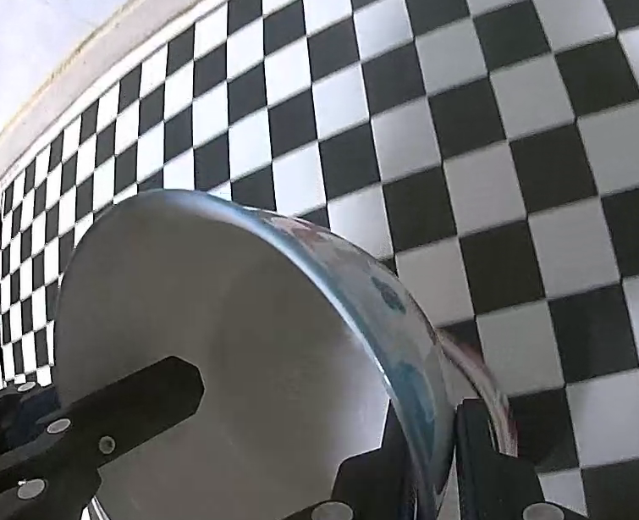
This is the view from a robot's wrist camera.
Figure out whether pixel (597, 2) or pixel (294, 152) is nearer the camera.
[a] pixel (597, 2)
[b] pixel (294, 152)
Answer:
[a]
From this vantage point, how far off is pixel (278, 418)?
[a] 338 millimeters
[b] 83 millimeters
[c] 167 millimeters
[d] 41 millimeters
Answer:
[c]
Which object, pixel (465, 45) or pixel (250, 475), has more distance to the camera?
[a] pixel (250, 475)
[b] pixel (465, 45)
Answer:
[b]
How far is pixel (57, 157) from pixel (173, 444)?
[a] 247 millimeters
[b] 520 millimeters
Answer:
[b]
